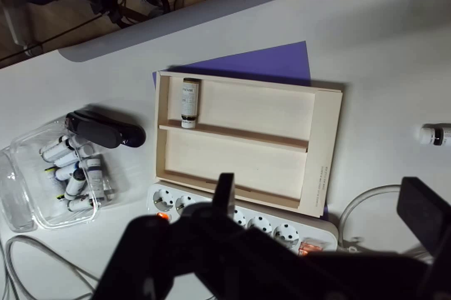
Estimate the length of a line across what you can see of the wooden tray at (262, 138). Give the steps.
True span ~ 28.3 cm
Edges: (155, 126), (332, 154)
Span in pixels = sqrt((332 - 155)**2 + (154 - 126)**2) = 179 px
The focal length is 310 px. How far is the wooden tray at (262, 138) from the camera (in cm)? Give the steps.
Depth = focal length * true span / span in pixels = 310 * 28.3 / 179 = 49.0 cm
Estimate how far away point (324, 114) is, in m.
0.43
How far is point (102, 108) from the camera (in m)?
0.55
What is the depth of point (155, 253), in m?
0.09
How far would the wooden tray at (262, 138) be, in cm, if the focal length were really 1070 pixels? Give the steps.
Depth = focal length * true span / span in pixels = 1070 * 28.3 / 179 = 169.2 cm
